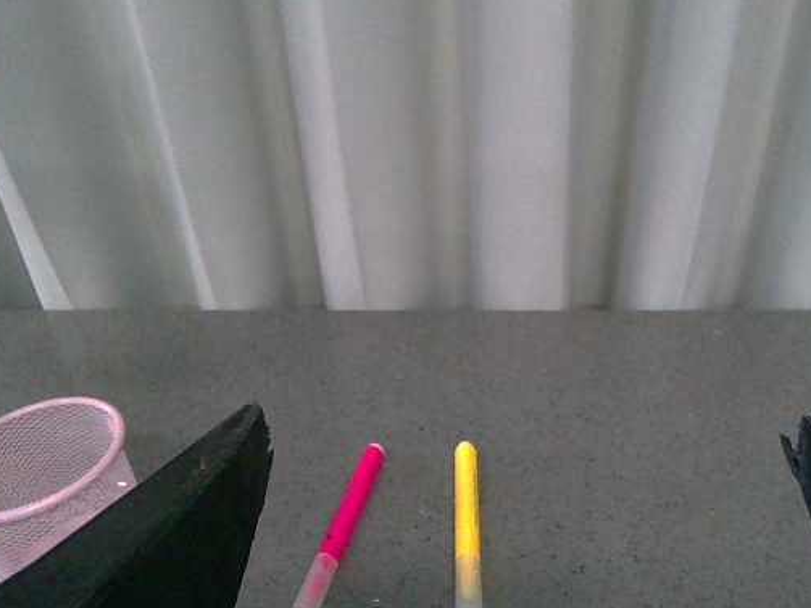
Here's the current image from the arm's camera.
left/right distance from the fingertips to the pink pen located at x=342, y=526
Left 8.9 centimetres.
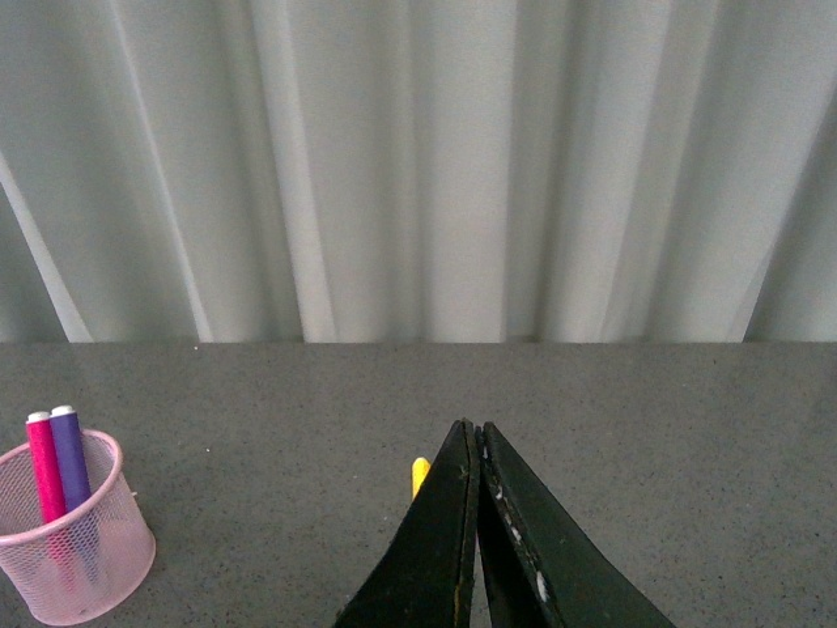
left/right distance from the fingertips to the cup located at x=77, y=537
Left 21.1 centimetres.
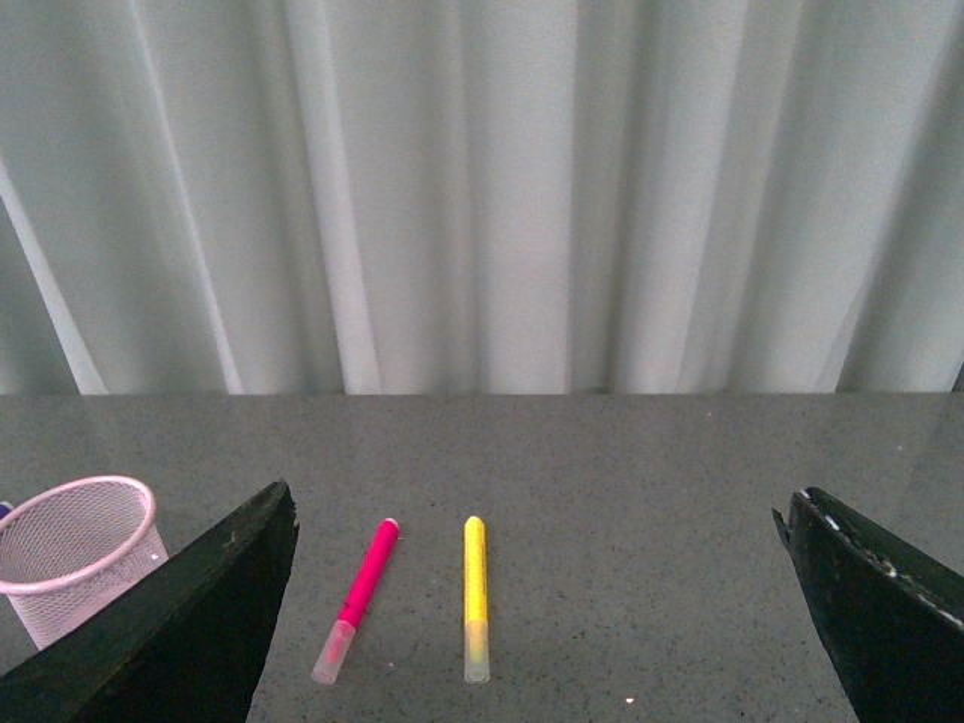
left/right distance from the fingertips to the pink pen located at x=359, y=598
Left 9.2 centimetres.
